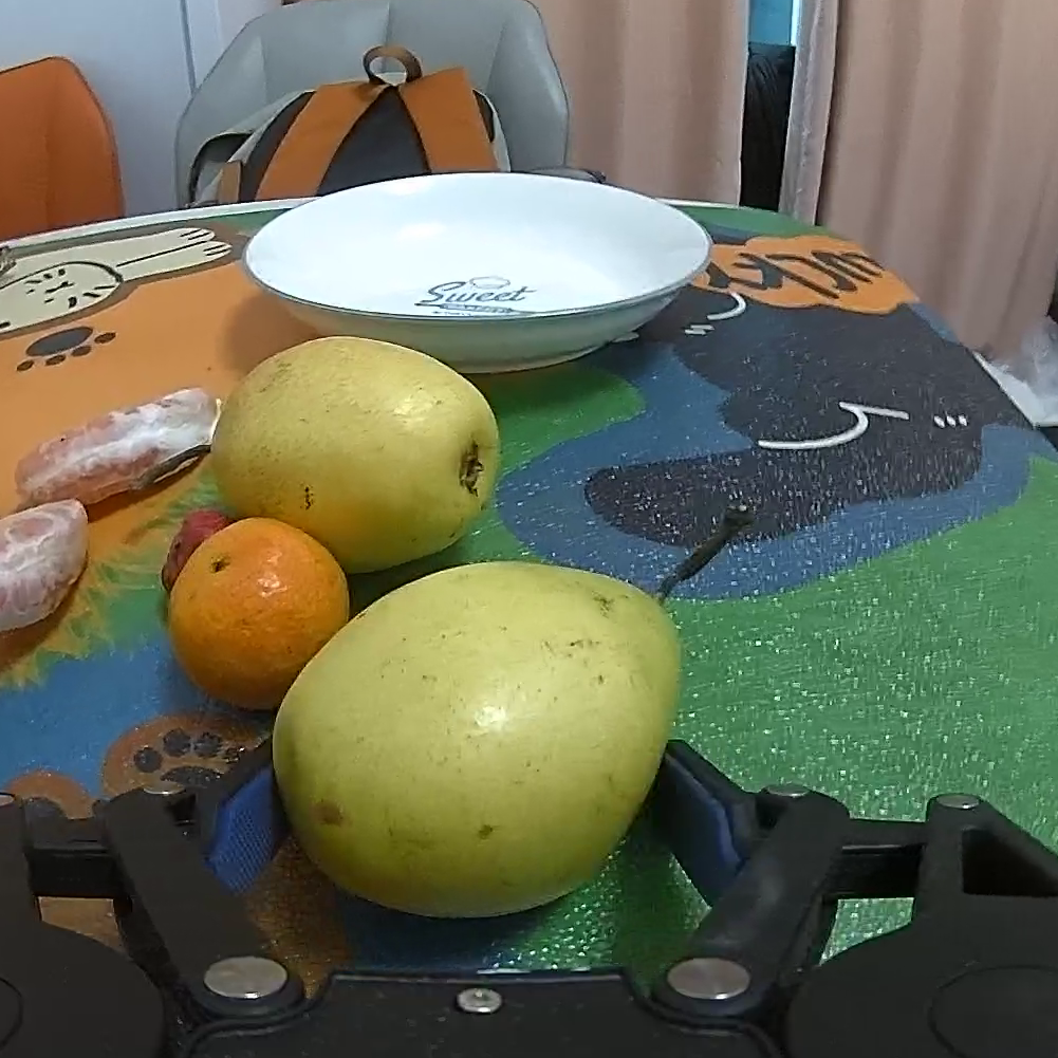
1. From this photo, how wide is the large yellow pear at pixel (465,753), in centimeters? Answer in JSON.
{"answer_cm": 5.8}
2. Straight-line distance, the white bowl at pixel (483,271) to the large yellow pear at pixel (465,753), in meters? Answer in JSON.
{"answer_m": 0.312}
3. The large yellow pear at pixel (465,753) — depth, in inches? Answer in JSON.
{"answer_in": 4.0}
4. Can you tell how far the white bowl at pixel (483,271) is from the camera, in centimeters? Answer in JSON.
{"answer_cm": 36.5}
